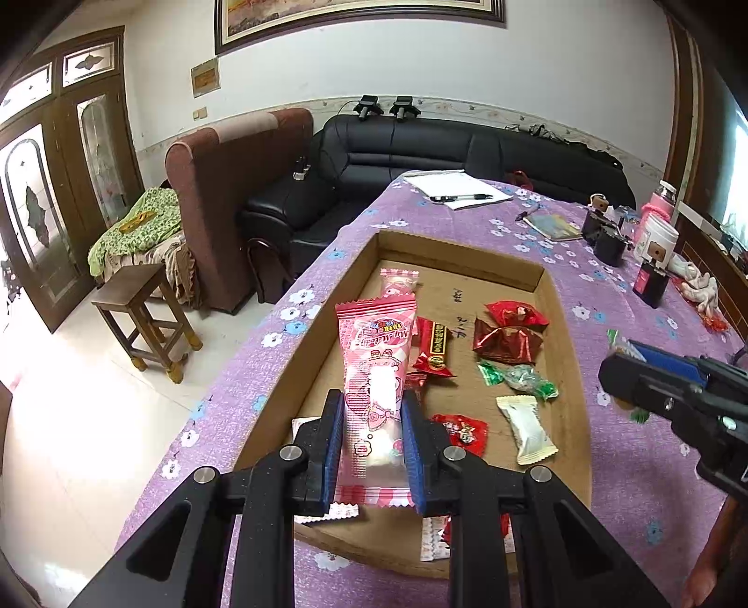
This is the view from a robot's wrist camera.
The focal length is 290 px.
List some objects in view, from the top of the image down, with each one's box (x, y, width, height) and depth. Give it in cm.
1. black leather sofa: [237, 115, 398, 168], 136.1 cm
2. white notebook: [403, 172, 109, 38], 53.5 cm
3. cardboard box: [235, 231, 356, 347], 30.9 cm
4. wooden stool: [92, 264, 111, 120], 82.5 cm
5. red wrapped candy: [486, 301, 63, 30], 24.6 cm
6. red wrapped candy: [413, 317, 41, 60], 22.5 cm
7. brown wrapped candy: [473, 318, 70, 46], 21.3 cm
8. red wrapped candy: [404, 371, 24, 37], 19.8 cm
9. white wrapped candy: [496, 395, 62, 70], 15.6 cm
10. red wrapped candy: [431, 414, 57, 42], 16.9 cm

